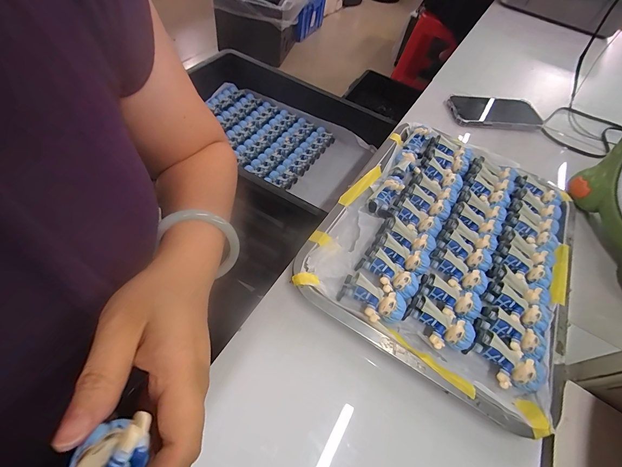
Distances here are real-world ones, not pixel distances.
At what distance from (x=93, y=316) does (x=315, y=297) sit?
0.550ft

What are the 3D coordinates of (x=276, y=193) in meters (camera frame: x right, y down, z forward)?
(-0.069, -0.082, 0.604)

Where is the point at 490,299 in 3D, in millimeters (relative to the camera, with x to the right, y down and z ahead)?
(187, 69, 313)

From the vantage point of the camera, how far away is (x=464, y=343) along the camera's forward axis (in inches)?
10.55

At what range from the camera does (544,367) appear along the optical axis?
267 millimetres

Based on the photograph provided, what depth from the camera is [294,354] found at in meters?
0.271

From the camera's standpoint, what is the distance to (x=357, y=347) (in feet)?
0.903

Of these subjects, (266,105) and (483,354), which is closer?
(483,354)

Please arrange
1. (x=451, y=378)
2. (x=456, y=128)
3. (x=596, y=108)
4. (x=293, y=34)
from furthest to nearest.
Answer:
(x=293, y=34) → (x=596, y=108) → (x=456, y=128) → (x=451, y=378)

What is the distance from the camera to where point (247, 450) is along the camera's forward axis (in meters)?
0.229

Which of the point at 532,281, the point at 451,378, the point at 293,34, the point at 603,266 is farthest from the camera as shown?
the point at 293,34

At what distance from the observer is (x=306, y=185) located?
79.3 centimetres

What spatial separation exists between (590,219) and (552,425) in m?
0.317

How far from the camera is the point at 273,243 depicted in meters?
0.753

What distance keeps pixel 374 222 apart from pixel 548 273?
191mm

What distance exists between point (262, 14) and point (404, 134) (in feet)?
5.734

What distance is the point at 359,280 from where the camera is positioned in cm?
28.7

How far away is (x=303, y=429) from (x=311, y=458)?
0.064 ft

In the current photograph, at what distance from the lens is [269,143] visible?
0.844 m

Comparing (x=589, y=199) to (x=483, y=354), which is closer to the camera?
(x=483, y=354)

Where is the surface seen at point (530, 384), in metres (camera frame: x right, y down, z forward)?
(0.192, 0.132, 0.262)

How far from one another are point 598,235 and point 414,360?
348 mm

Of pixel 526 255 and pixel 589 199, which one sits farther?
pixel 589 199
